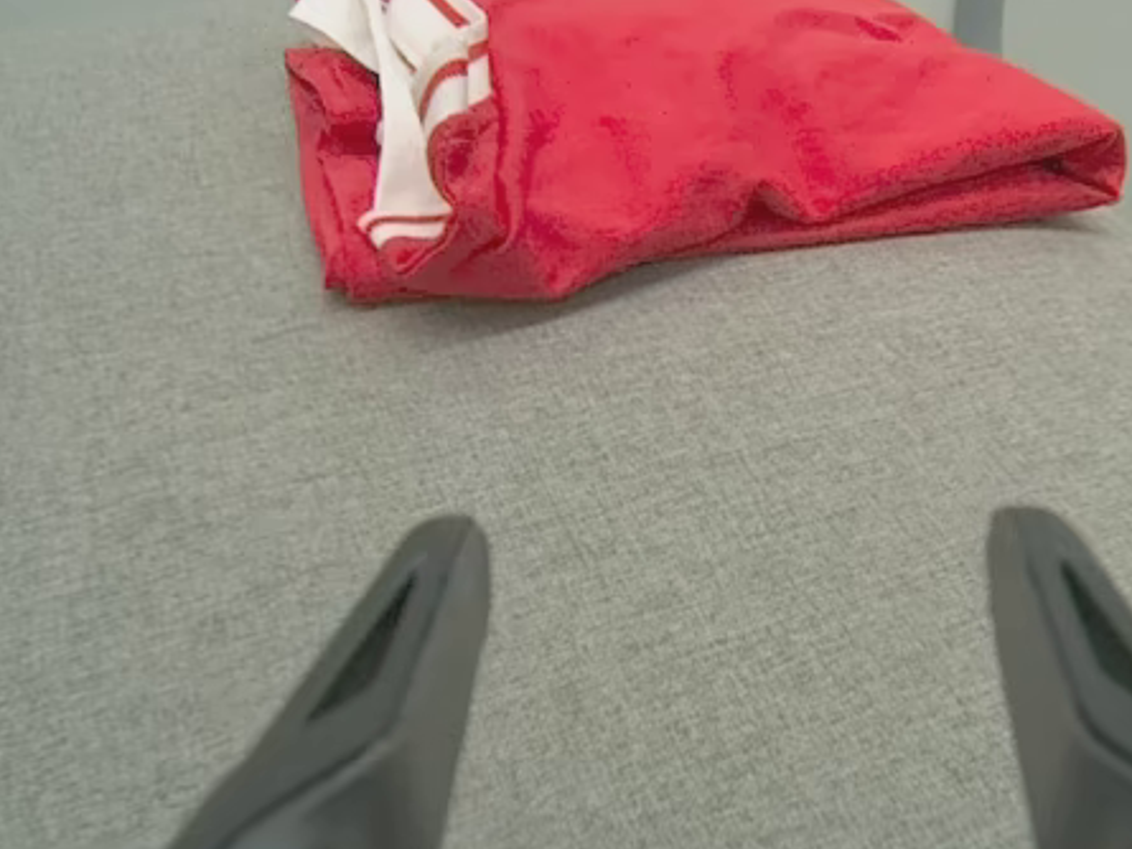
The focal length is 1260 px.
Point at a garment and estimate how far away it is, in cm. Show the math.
Location: (573, 128)
Opposite edges: (290, 84), (1071, 210)
Size in pixels = √((1071 - 290)² + (210 - 84)²) = 791 px
Actual size ≈ 21.2 cm
Distance from the camera = focal length × actual size / size in pixels = 1260 × 21.2 / 791 = 33.8 cm
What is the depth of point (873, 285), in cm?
30.7
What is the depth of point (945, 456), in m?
0.26
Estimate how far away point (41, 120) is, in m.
0.37
